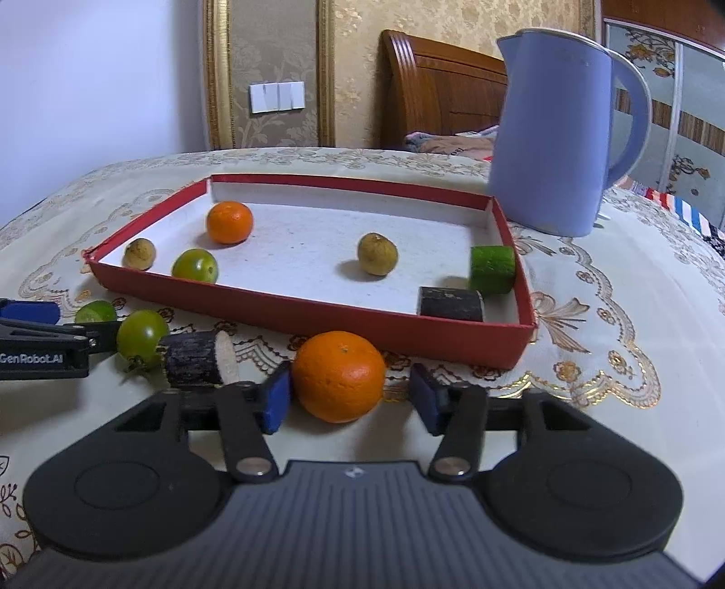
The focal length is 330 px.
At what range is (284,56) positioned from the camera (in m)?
0.84

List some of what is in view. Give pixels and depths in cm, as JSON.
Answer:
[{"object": "orange", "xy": [337, 374], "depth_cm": 12.1}, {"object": "red tray", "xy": [316, 312], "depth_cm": 17.5}]

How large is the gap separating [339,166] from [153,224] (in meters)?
0.29

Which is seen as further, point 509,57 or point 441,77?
point 441,77

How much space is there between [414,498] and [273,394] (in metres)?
0.06

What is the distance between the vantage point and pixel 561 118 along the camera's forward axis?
27.2cm

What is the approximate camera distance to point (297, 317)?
0.18 m

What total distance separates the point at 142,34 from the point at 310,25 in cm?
51.9

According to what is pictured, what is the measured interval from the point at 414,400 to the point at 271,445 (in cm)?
6.9

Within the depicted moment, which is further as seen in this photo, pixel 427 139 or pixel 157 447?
pixel 427 139

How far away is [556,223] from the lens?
32.4 cm

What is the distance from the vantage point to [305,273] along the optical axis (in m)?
0.25

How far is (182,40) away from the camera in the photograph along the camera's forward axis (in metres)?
0.70

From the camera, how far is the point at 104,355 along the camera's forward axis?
0.569 feet

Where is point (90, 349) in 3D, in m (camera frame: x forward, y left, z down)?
(0.154, 0.157, 0.037)

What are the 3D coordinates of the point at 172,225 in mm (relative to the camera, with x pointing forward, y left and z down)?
(312, 188, -64)

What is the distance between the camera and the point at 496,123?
4.516 feet

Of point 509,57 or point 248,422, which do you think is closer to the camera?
point 248,422
